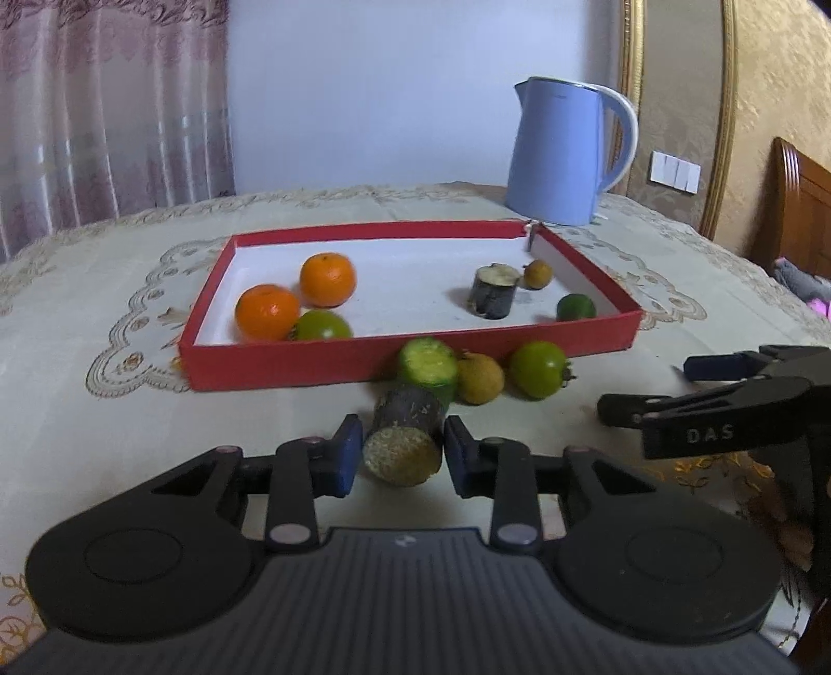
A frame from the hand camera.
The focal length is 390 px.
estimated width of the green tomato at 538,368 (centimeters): 3.3
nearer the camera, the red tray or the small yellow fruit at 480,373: small yellow fruit
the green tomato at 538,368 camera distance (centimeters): 20.8
